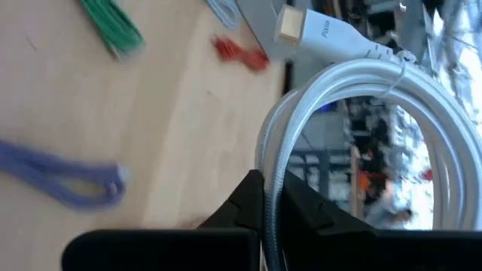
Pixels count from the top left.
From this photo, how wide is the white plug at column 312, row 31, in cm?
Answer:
2 cm
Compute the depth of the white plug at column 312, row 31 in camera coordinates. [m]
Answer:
0.11 m
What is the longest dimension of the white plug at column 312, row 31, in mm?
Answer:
51 mm
